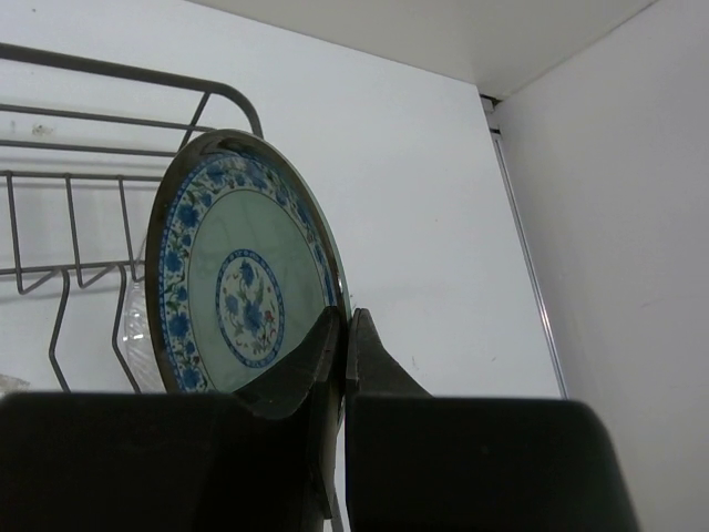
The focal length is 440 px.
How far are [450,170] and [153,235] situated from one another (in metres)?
0.41

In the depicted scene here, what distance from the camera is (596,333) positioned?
0.59 meters

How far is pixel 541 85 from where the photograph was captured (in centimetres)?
64.2

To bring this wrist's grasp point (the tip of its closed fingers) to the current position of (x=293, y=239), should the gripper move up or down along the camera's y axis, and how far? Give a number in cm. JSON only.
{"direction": "up", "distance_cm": 2.8}

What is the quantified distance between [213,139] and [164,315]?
0.297 ft

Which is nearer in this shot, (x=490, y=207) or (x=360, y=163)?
(x=360, y=163)

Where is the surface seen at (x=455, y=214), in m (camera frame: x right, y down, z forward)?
(0.111, -0.059, 0.530)

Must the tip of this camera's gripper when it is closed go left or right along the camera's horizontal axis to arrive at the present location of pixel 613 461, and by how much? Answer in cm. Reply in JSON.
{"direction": "right", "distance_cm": 2.4}

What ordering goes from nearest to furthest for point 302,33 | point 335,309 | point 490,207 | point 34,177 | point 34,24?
point 335,309, point 34,177, point 34,24, point 302,33, point 490,207

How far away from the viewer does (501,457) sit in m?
0.03

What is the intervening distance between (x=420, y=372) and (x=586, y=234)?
13.14 inches

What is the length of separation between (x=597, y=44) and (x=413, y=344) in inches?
18.75

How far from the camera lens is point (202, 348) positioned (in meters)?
0.21

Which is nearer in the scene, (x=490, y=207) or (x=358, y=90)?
(x=358, y=90)

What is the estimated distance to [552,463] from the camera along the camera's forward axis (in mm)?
30

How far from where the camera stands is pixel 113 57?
341 mm

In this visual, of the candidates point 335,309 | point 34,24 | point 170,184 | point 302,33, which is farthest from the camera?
point 302,33

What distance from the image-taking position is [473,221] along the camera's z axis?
21.54 inches

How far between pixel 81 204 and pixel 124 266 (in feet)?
0.17

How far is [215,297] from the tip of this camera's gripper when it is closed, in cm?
8.4

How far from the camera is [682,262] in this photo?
506 millimetres

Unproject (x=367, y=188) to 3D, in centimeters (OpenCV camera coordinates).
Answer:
(0.3, -7.8, 45.9)

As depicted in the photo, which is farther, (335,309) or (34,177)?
(34,177)

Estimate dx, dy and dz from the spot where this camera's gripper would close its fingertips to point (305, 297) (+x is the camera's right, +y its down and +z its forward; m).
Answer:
(-0.017, -0.005, 0.023)

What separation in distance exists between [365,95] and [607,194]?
34.5cm

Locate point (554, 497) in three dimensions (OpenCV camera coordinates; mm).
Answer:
(13, 16, 29)

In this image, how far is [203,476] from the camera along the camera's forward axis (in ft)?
0.10
